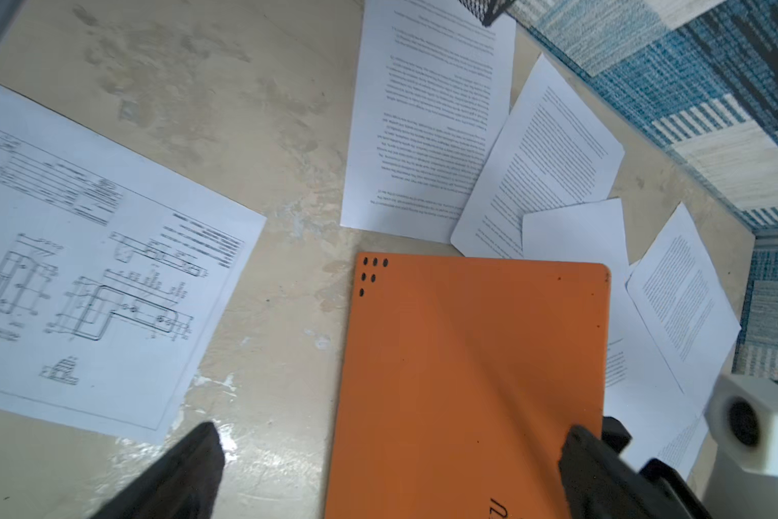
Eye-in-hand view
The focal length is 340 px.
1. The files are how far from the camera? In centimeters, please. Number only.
41
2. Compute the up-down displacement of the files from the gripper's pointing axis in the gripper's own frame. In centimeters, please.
up: 4
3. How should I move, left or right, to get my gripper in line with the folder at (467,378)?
right
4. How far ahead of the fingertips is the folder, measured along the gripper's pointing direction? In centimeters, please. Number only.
11
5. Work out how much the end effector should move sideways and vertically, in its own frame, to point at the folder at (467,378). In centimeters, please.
right: 5, down: 9
